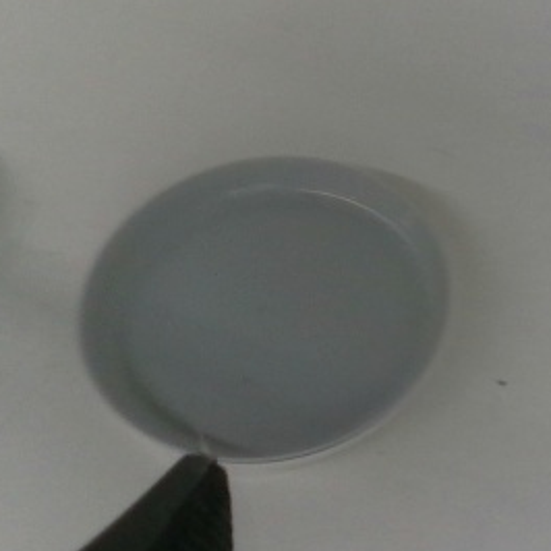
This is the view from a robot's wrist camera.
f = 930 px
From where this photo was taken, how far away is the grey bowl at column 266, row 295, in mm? around 484 millimeters
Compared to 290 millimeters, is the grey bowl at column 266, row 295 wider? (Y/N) N
